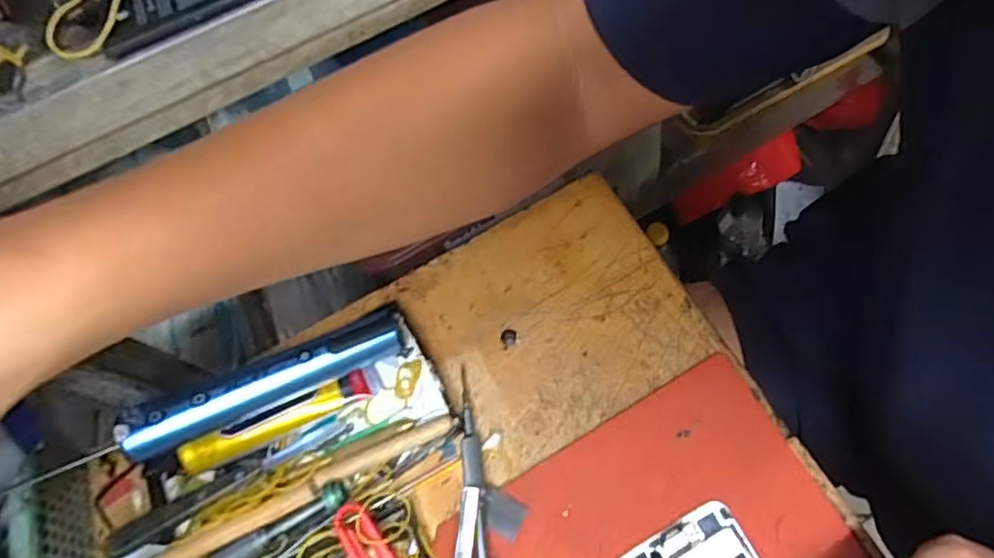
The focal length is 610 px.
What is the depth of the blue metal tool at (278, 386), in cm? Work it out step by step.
Edge pixels: (119, 450), (405, 329)
True size parallel to the image plane ~ 19.0 cm
Size in pixels = sqrt((405 - 119)**2 + (450 - 329)**2) = 311 px
Distance = focal length * true size / size in pixels = 610 * 19.0 / 311 = 37.3 cm
